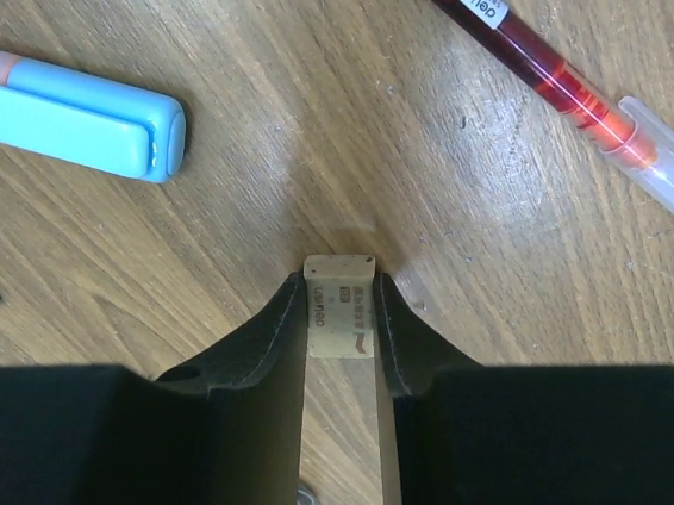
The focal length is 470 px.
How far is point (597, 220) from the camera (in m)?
0.138
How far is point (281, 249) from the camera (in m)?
0.148
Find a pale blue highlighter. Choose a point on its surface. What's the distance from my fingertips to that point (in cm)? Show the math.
Where the fingertips would meet: pixel (341, 283), depth ≈ 14.9 cm
Pale blue highlighter: pixel (38, 106), depth ≈ 11.0 cm
Forward = object depth - fingertip depth = 11.0 - 14.9 = -3.9 cm
Right of the fingertips ≈ -7.0 cm
Down from the fingertips ≈ -4.7 cm
Straight-line distance = √(forward² + right² + down²) = √((-3.9)² + (-7.0)² + (-4.7)²) = 9.3 cm
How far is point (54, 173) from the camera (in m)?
0.137
